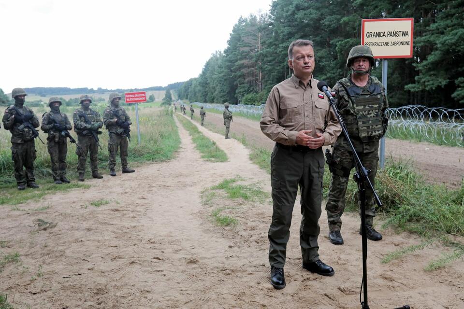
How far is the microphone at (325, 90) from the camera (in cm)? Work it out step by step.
Edges: (317, 82), (334, 100)
True size across the line of sight: about 20.6 cm
Size in the image = sqrt((334 - 317)^2 + (100 - 82)^2) = 25 px
Focal length: about 350 px
Depth = focal length * true size / size in the image = 350 * 20.6 / 25 = 288.4 cm
